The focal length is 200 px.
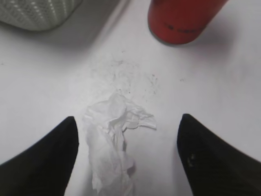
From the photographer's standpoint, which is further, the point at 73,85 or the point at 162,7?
the point at 73,85

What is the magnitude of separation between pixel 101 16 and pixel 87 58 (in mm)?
42

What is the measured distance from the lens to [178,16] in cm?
14.3

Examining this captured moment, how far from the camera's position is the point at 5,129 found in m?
0.157

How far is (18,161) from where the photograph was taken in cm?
7.5

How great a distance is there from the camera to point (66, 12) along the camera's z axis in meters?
0.161

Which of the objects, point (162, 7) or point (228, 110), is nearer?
point (162, 7)

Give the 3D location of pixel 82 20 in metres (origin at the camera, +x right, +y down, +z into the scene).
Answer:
(-0.045, -0.065, 0.184)

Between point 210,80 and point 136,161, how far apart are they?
0.308 ft

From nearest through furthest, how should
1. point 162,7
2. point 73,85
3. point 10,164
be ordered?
point 10,164, point 162,7, point 73,85

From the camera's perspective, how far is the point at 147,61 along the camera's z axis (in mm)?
178

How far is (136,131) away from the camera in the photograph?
0.532 ft

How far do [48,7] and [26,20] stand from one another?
2.0 centimetres

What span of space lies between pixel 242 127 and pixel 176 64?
2.99 inches

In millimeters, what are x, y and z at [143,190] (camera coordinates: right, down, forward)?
(9, 75, 152)

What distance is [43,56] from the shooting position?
173 millimetres

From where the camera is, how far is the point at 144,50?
0.591 feet

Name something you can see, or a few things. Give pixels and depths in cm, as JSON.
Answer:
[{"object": "basket", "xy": [36, 14], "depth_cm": 13.8}, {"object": "red can", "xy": [184, 20], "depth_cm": 14.6}]
